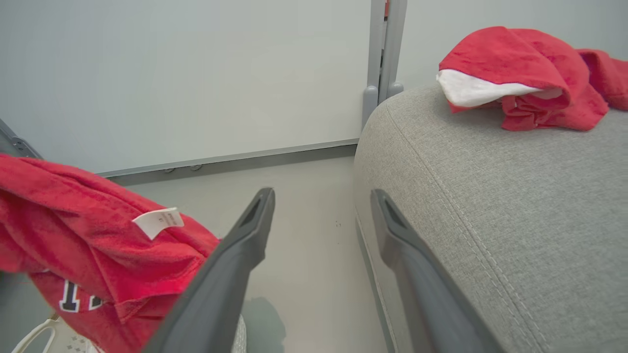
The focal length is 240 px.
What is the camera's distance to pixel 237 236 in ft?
0.272

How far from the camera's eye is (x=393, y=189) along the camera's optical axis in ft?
0.977

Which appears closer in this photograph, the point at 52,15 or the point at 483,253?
the point at 483,253

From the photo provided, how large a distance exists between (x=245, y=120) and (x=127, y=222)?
0.529m

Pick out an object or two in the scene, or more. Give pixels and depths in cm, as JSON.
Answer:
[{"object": "garment", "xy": [520, 73], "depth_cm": 21.8}, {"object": "seat", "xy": [514, 196], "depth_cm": 20.1}, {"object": "held jersey", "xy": [89, 245], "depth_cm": 17.4}]

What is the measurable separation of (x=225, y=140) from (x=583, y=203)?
719mm

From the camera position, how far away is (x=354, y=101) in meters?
0.669

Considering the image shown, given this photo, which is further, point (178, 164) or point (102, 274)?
point (178, 164)

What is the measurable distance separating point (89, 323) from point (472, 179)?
359mm

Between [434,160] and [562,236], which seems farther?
[434,160]

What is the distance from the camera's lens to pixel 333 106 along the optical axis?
26.41 inches

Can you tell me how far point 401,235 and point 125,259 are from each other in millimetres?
208

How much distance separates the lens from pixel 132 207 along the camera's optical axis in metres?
0.187

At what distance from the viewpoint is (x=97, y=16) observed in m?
0.477

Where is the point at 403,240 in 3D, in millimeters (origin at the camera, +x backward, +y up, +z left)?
(-80, -21, -30)

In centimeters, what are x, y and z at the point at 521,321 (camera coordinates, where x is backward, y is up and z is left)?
(-15.5, -9.7, -13.9)

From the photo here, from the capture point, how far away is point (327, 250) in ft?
1.848

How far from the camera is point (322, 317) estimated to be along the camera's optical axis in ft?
1.511
